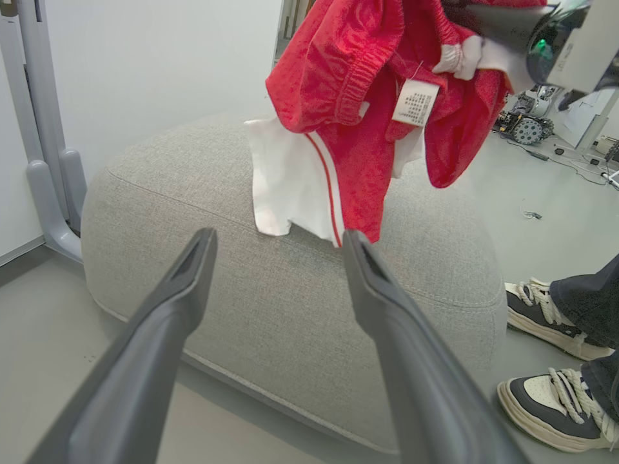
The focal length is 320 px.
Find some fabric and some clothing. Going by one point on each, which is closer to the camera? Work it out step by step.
Fabric: pixel (597, 298), depth ≈ 65.1 cm
Clothing: pixel (368, 44), depth ≈ 20.7 cm
Comparison: 20.7 < 65.1
Answer: clothing
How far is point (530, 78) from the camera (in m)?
0.198
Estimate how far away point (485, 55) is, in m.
0.210
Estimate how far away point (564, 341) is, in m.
0.715
